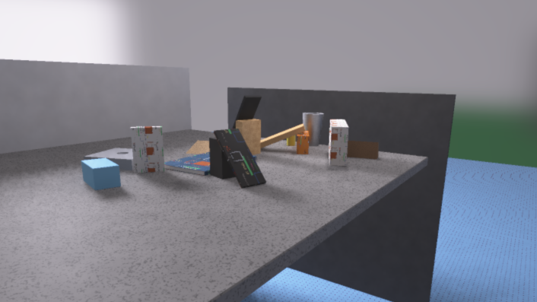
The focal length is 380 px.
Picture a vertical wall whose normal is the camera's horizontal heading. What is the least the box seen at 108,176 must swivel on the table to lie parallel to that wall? 52 degrees.
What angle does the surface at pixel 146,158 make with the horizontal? 90 degrees.
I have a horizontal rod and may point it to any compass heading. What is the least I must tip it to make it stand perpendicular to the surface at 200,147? 75 degrees.
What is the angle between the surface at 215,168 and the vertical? 0 degrees.
